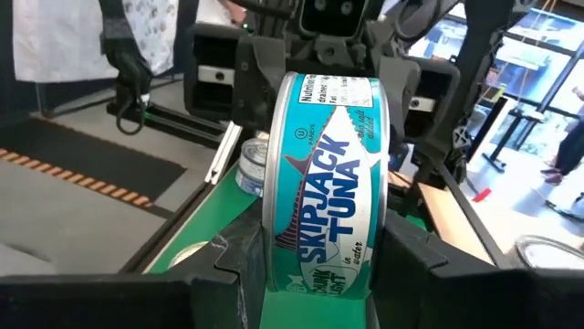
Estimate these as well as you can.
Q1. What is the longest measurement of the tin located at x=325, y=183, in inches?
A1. 2.7 in

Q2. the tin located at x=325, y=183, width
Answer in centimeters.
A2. 3.3 cm

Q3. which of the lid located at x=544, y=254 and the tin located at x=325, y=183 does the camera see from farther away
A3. the lid

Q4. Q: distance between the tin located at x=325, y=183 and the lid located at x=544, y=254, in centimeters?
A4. 19.6 cm

